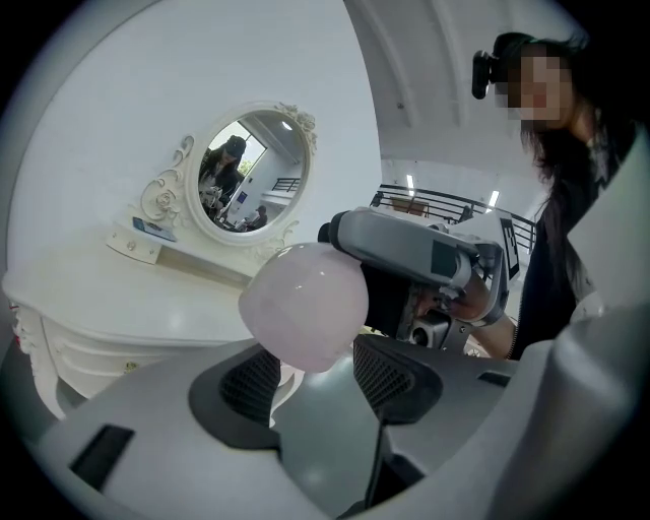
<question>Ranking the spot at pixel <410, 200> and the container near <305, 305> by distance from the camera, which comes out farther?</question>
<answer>the spot at pixel <410, 200></answer>
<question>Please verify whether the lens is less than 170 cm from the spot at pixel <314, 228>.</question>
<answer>yes</answer>
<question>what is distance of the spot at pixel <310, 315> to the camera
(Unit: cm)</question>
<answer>around 7.3 cm</answer>
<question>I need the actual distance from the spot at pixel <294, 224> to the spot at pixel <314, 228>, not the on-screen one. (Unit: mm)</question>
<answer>around 156 mm</answer>
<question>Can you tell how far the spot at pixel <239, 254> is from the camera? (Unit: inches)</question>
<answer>around 24.9 in</answer>
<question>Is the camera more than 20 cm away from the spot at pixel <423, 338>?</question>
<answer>no</answer>
